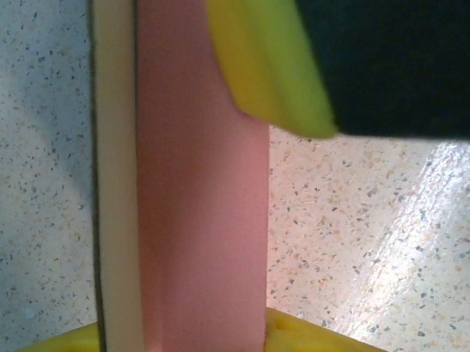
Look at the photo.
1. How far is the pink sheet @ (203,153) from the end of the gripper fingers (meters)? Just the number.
0.056
